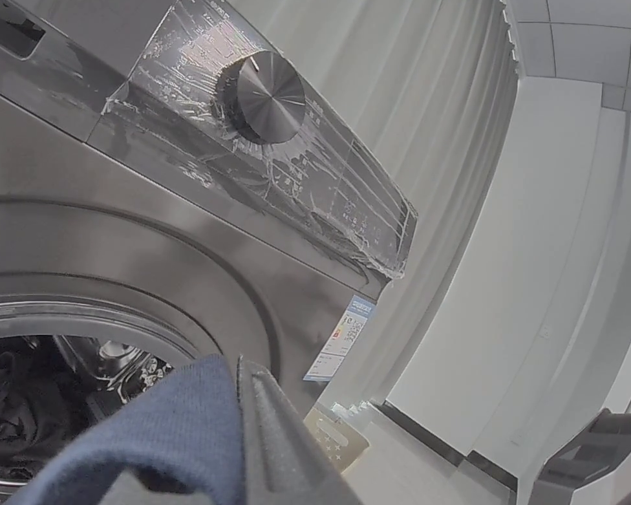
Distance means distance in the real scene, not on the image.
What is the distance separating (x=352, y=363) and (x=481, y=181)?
149.2 centimetres

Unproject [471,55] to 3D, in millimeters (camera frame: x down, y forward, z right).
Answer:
(-1016, 1629, 916)

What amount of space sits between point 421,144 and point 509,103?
1541 millimetres

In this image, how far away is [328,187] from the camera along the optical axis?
0.27 meters

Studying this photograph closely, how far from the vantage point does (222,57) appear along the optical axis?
0.17m

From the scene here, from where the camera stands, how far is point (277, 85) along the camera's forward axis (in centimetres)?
18.9

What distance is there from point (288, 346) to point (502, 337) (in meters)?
2.35

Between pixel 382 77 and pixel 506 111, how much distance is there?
1813 millimetres

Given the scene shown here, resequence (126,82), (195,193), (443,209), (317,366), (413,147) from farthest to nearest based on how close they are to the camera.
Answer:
1. (443,209)
2. (413,147)
3. (317,366)
4. (195,193)
5. (126,82)

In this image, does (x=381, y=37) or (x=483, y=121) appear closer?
(x=381, y=37)

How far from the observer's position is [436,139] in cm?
157.3

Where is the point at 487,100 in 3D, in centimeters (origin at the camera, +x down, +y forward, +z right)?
(-90.6, 198.4, 115.4)

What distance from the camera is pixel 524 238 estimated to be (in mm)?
2291

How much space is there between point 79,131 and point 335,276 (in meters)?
0.26

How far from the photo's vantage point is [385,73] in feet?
3.64

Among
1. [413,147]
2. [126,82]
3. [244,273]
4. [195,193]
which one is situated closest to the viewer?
[126,82]

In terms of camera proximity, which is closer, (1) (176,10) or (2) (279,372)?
(1) (176,10)

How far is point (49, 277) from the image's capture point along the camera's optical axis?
0.510 feet

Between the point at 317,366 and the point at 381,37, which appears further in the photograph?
the point at 381,37

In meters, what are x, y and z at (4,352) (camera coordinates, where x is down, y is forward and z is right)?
(0.164, 0.335, -0.410)

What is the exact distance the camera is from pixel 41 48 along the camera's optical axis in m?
0.10

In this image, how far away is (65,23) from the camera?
98 mm

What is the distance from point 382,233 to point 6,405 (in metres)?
0.49
